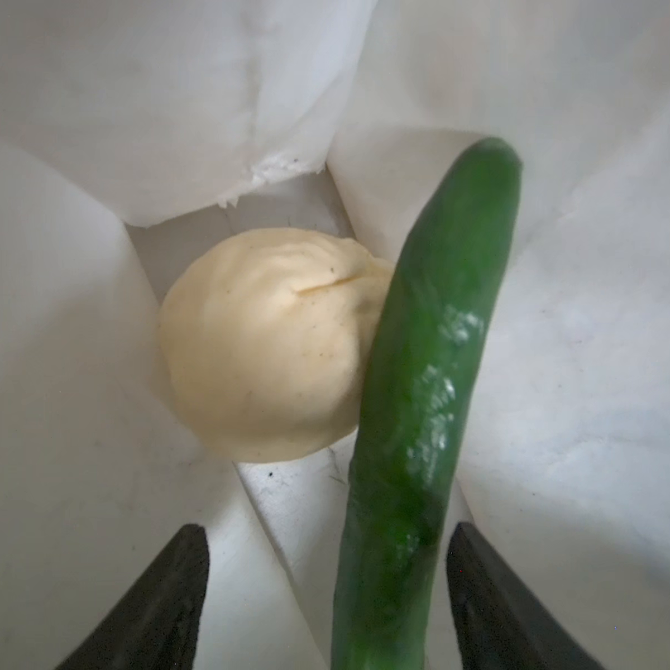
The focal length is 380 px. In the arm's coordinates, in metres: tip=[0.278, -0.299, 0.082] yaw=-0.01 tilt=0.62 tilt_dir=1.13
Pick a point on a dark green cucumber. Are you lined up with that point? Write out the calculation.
Dark green cucumber: pixel (454, 257)
Going straight down, the gripper lands at: (274, 476)
Gap right in the picture ≈ 0.022 m
Gap up in the picture ≈ 0.066 m
Picture right, in the arm's axes = (cos(yaw), sin(yaw)) = (cos(-0.01), sin(-0.01)) = (1.000, -0.010)
Picture up, in the arm's axes = (-sin(yaw), cos(yaw)) = (0.010, 1.000)
Move = gap right × picture right + gap up × picture up = 0.022 × (1.000, -0.010) + 0.066 × (0.010, 1.000) = (0.023, 0.066) m
New position = tip + move = (0.278, -0.299) + (0.023, 0.066) = (0.301, -0.233) m
Length of the move = √(0.023² + 0.066²) = 0.070 m
Lined up (within 0.02 m)? 0.070 ≥ 0.02, so no
